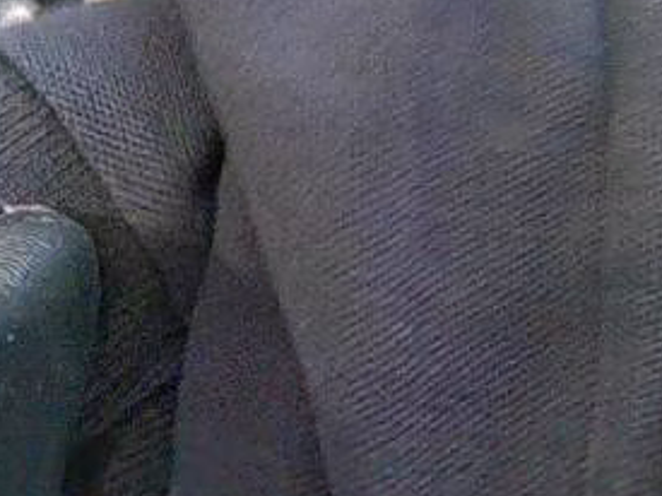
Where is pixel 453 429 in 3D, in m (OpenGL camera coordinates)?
(0.012, -0.017, -0.094)

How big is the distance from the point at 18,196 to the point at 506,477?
0.192ft

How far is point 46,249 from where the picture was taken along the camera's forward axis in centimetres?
9.9

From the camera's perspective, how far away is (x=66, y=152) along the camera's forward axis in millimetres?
107

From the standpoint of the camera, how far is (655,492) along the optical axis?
0.299 feet

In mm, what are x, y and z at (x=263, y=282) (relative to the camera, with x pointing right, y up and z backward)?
(-7, -4, -107)

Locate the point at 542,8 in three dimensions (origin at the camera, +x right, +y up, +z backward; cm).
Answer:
(2.4, 2.7, -10.8)

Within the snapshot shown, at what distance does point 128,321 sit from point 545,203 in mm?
47

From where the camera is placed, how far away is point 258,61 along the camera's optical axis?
0.350 ft

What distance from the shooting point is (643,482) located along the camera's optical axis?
9.1 cm

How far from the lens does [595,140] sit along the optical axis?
0.343 ft

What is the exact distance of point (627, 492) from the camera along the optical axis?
9.1cm

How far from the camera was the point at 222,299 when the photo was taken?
4.25 inches

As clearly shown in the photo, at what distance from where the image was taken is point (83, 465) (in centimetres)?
10.3

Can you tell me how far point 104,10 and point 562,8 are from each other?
0.054m

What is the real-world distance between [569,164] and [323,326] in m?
0.031

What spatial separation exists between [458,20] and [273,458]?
0.051m

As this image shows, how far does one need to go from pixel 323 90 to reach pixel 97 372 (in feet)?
0.127
